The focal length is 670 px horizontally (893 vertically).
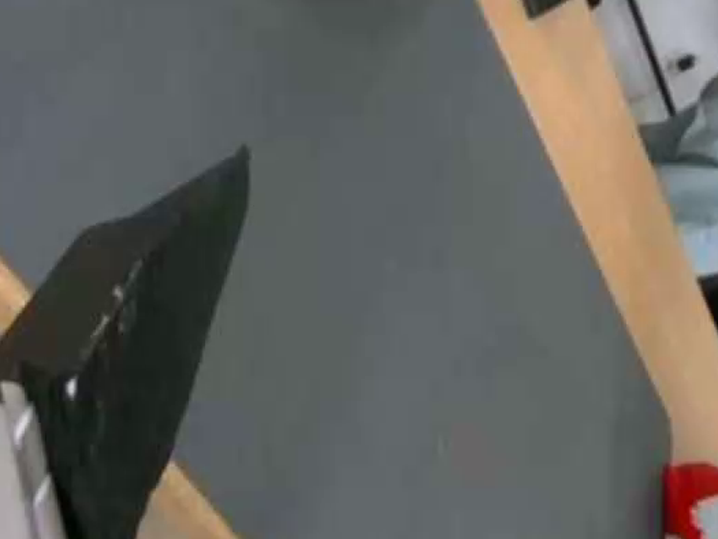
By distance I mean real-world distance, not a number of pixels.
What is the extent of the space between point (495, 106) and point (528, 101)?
68 millimetres

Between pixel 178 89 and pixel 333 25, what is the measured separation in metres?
0.12

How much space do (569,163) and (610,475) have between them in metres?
0.22

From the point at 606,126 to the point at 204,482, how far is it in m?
0.60

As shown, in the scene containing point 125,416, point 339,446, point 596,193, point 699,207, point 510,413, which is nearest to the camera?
point 125,416

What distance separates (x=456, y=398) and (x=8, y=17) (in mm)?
290

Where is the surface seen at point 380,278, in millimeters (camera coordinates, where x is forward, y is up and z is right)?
(400, -3, 14)

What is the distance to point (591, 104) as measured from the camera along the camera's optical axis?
0.72 meters

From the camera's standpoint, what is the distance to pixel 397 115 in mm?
440

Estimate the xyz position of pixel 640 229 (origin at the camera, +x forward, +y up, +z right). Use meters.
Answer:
(0.772, 0.036, 0.338)

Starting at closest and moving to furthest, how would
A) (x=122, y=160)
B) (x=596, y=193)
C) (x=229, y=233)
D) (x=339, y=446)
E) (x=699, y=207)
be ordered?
(x=229, y=233) → (x=122, y=160) → (x=339, y=446) → (x=596, y=193) → (x=699, y=207)

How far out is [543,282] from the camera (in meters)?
0.55

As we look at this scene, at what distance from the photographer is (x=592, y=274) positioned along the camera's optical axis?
24.91 inches

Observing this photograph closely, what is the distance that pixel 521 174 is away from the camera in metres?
0.56

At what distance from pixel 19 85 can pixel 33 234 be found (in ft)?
0.14

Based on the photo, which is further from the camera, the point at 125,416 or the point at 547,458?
the point at 547,458

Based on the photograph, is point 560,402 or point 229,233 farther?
point 560,402

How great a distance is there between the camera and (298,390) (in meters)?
0.34

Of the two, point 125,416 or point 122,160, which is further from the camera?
point 122,160

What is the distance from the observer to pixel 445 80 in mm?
493

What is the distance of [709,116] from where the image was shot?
53.31 inches

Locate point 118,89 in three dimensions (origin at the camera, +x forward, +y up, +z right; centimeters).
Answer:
(29.5, 5.8, -10.1)

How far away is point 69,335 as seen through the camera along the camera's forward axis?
8.9cm
